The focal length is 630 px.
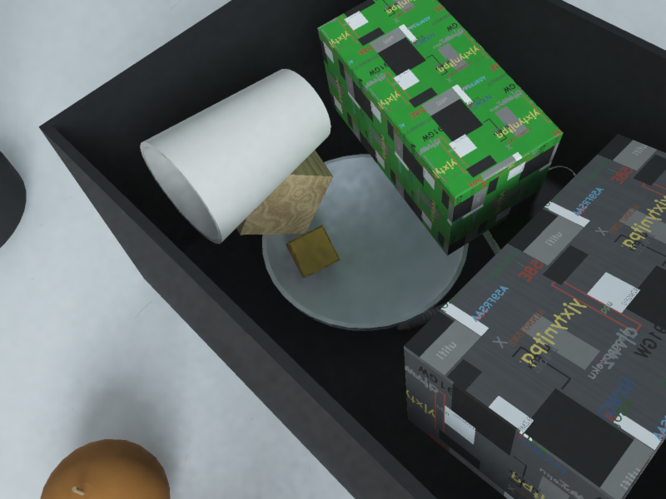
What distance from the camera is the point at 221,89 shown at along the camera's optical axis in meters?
0.413

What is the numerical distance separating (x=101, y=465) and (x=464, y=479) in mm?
213

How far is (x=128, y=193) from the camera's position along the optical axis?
409 mm

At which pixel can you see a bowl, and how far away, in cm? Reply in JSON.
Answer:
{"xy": [370, 254], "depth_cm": 47.0}

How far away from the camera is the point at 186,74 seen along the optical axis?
1.259 feet

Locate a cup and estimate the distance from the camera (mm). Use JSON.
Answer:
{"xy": [237, 151], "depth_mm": 318}

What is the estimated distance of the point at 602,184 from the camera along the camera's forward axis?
0.301 metres

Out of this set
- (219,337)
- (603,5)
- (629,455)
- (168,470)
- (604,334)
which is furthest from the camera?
(603,5)

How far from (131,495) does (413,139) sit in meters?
0.243

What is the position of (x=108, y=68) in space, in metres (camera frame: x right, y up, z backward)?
(-0.218, 0.176, -0.611)

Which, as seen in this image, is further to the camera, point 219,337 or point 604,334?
point 219,337

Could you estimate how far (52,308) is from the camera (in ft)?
1.559

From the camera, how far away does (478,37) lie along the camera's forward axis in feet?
1.375

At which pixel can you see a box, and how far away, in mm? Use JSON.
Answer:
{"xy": [437, 116], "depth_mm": 323}

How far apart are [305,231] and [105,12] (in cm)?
39.3

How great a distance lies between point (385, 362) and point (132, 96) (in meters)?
0.234

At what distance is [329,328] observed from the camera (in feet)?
1.461

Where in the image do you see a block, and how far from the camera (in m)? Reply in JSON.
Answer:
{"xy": [312, 251], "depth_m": 0.432}

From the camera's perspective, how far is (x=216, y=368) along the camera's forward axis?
17.30 inches

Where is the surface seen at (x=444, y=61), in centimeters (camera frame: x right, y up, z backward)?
(6.0, 10.1, -33.6)

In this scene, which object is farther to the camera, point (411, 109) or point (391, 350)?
point (391, 350)
